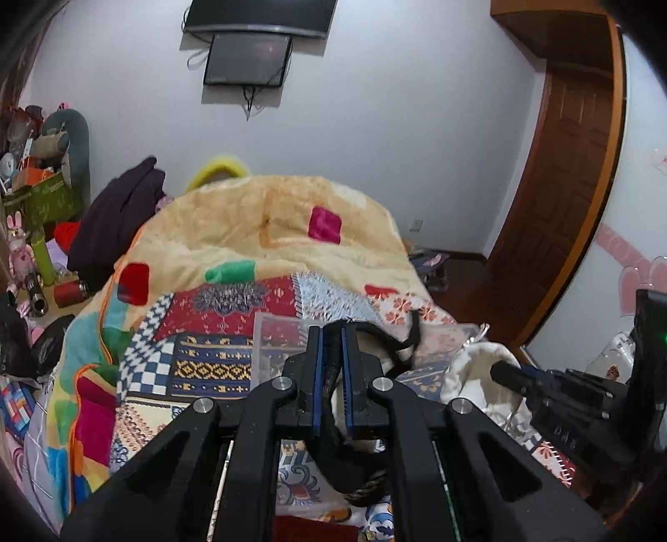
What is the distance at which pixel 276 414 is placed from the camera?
6.7 cm

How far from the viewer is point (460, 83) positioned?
46.21 inches

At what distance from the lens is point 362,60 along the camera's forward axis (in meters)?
1.03

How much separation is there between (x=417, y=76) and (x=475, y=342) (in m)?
1.57

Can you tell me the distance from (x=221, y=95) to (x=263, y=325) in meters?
1.32

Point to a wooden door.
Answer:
(563,200)

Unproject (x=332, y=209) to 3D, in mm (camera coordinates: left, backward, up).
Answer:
(5, -642, 152)

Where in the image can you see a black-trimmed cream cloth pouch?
(375, 355)

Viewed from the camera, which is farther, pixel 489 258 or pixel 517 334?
pixel 489 258

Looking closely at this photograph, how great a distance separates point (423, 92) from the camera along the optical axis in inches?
47.04

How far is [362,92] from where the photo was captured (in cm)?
114.6

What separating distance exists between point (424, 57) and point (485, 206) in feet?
4.15

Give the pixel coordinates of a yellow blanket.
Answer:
(259,225)

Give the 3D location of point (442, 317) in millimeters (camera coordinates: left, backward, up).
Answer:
(-222, -488, -98)

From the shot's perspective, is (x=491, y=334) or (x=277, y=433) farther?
(x=491, y=334)

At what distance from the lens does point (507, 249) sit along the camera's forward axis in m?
1.82

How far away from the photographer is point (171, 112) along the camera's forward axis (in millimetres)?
944

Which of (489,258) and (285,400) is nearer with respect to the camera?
(285,400)

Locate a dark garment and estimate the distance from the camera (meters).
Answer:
(121,217), 0.479 meters

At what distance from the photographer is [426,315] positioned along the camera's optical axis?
0.49m

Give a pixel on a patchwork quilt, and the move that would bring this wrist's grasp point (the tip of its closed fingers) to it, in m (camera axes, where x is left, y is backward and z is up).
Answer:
(209, 367), offset (0.131, -0.102, -0.068)

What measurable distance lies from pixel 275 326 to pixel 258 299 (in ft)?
0.48
